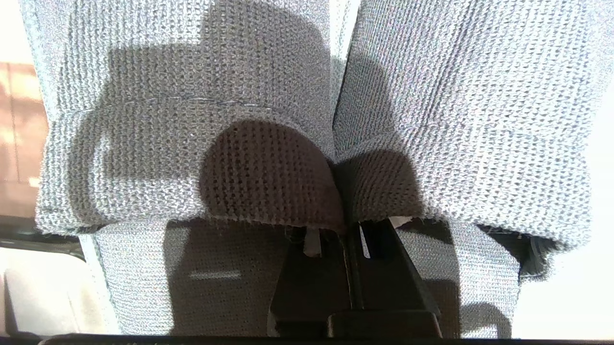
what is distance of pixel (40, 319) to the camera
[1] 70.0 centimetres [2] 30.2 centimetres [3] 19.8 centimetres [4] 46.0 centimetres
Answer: [2]
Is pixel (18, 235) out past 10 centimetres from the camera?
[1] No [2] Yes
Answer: [2]
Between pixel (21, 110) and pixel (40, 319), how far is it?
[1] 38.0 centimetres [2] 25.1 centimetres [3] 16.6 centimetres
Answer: [1]
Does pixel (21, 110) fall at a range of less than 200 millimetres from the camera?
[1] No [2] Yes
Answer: [1]
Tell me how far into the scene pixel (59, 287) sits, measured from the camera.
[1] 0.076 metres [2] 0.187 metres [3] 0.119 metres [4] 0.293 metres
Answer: [4]
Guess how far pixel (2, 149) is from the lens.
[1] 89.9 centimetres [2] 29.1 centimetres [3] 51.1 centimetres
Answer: [3]
